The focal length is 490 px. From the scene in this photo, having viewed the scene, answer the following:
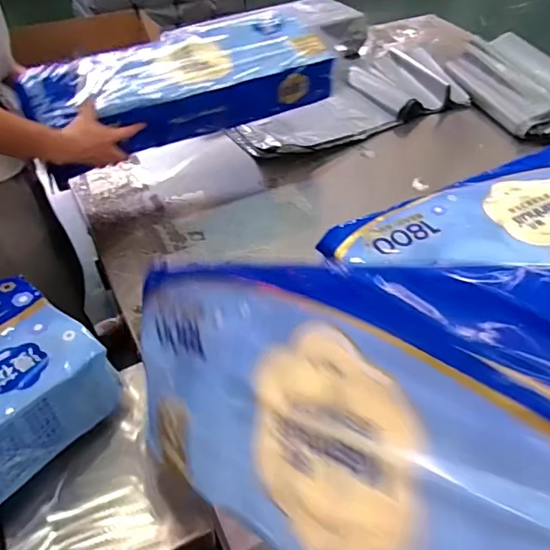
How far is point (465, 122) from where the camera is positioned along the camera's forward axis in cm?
127.9

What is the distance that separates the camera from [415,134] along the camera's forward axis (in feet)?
4.175

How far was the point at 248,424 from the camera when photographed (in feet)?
1.197

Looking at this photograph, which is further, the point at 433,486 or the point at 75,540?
the point at 75,540

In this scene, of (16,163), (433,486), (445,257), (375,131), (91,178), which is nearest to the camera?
(433,486)

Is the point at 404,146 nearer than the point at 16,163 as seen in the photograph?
No

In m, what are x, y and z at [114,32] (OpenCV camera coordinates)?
(-0.474, -0.717, 1.434)

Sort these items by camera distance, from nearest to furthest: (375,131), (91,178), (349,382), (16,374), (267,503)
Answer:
(349,382) → (267,503) → (16,374) → (91,178) → (375,131)

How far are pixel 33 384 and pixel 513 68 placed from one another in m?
1.336

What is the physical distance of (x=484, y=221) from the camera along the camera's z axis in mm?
650

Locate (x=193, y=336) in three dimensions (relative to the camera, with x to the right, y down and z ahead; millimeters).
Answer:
(-72, 55, 432)

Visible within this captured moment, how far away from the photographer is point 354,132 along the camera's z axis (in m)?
1.189

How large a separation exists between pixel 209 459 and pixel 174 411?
0.070 m

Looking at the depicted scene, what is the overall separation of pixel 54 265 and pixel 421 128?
95.7cm

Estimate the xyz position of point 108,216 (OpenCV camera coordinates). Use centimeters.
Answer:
(-32.3, -11.4, 95.1)

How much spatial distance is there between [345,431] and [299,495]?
6.7cm

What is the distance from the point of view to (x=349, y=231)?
64.7 cm

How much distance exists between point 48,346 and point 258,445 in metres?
0.293

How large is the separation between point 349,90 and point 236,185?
0.483 m

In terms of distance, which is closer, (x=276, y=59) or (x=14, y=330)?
(x=14, y=330)

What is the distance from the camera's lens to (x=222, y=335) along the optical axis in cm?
39.3

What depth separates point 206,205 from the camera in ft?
3.290

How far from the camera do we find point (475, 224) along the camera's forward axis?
64.7 cm
